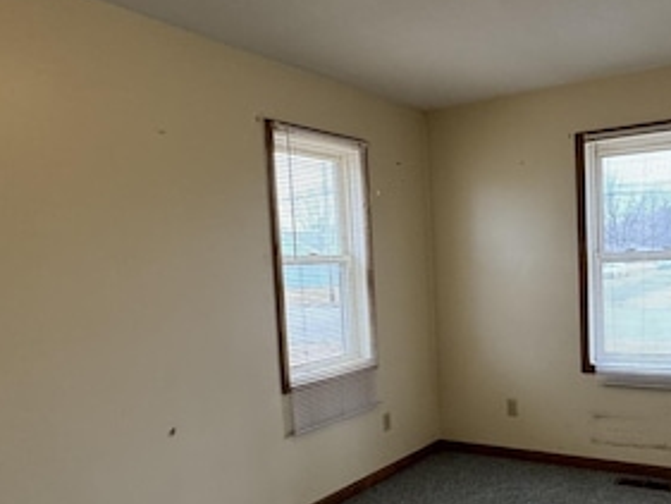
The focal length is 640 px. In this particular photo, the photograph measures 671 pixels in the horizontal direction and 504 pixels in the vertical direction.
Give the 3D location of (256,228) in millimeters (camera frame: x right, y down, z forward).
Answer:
(-337, -101, 3395)

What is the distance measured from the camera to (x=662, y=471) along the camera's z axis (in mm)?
3399

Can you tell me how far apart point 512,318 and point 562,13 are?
2021 mm

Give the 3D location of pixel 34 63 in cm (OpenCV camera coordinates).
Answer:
(-101, -65, 271)

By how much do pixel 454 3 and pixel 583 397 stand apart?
244 cm

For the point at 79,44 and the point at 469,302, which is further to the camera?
the point at 469,302

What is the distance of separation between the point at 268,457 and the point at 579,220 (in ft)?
7.35

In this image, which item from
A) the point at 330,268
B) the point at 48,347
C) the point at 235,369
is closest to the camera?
the point at 48,347

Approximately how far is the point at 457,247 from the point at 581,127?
1154 mm

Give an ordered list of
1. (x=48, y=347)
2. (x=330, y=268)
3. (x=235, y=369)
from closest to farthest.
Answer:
1. (x=48, y=347)
2. (x=235, y=369)
3. (x=330, y=268)

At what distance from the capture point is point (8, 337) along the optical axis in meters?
2.54

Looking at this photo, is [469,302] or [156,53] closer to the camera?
[156,53]

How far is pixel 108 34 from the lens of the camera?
2.93 m

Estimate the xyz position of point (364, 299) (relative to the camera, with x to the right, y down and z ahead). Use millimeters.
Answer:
(216, 304, 3984)

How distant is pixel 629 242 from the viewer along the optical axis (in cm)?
360

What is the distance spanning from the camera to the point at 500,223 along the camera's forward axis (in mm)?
4148

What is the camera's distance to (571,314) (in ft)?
12.5

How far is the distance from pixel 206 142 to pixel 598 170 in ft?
7.25

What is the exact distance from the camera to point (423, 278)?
14.5ft

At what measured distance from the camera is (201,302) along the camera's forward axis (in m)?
3.14

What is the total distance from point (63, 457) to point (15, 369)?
378mm

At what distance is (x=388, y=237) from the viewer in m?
4.16

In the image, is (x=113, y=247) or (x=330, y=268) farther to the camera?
(x=330, y=268)
